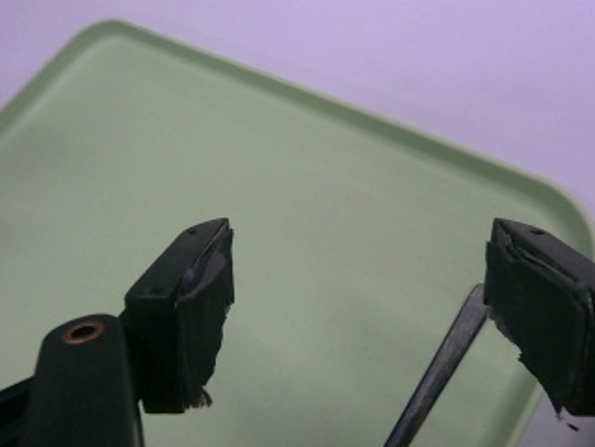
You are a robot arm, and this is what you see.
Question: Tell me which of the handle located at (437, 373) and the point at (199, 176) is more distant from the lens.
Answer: the point at (199, 176)

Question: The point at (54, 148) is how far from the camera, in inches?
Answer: about 12 in

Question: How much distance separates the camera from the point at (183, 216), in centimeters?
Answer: about 23 cm

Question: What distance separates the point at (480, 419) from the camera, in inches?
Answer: about 6 in

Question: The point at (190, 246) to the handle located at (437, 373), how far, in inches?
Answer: about 5 in

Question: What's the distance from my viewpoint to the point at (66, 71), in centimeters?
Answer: about 33 cm

